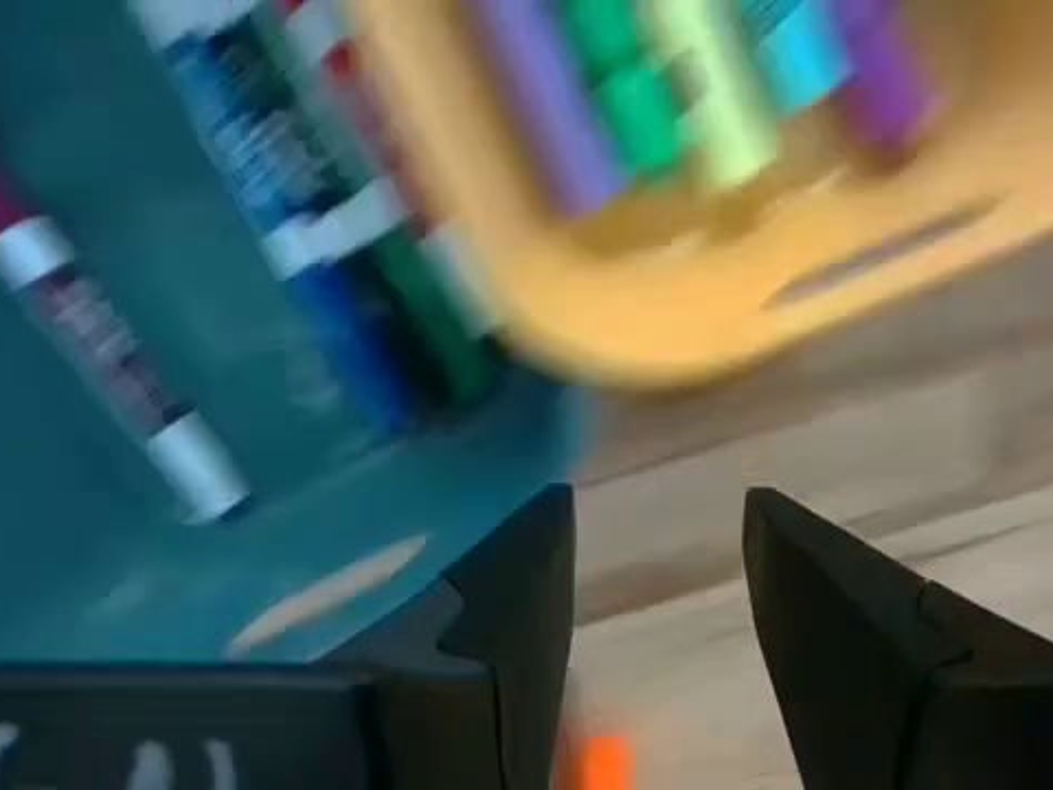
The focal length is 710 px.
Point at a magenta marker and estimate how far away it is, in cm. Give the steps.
Location: (27, 251)
Opposite edges: (34, 312), (82, 274)
Size in pixels = sqrt((82 - 34)^2 + (312 - 274)^2) = 61 px
Physical size: about 1.8 cm
Depth = focal length * physical size / size in pixels = 710 * 1.8 / 61 = 21.0 cm
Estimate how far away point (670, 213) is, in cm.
19.5
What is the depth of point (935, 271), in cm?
14.9
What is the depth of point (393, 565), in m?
0.233
